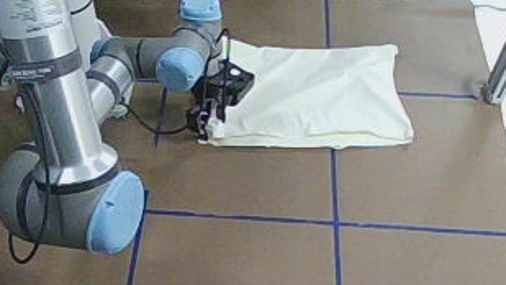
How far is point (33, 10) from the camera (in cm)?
67.2
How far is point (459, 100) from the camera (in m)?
1.444
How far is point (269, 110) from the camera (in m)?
1.406
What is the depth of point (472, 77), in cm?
148.7
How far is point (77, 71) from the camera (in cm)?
73.5
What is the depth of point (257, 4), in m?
1.666
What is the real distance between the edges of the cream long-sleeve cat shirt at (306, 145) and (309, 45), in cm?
32.1
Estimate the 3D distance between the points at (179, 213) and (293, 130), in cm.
34.0
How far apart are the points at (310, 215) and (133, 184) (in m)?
0.516
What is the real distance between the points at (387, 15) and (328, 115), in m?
0.438
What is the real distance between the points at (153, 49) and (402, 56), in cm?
73.5
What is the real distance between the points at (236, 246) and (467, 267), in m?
0.452
